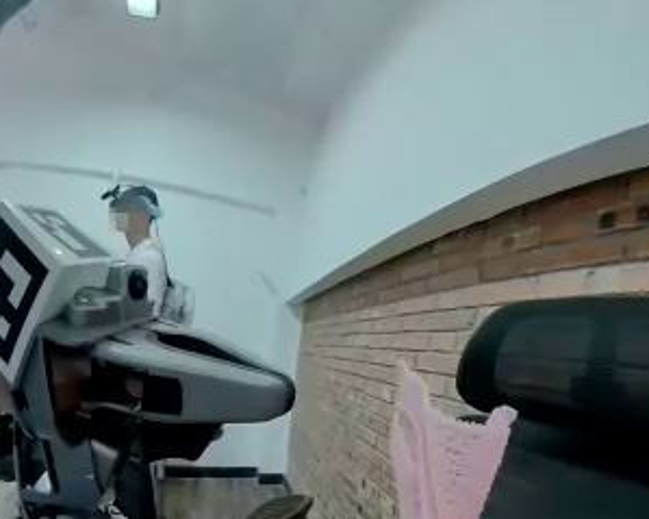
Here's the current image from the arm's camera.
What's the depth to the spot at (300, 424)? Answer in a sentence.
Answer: I'd estimate 216.1 cm.
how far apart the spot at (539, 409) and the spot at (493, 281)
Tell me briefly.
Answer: 48.6 cm or so.
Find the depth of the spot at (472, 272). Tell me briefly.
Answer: About 86.5 cm from the camera.
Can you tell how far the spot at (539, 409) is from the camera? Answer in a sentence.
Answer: It's 32.5 cm away.
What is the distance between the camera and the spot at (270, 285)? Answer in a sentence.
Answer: The camera is 289.2 cm from the spot at (270, 285).
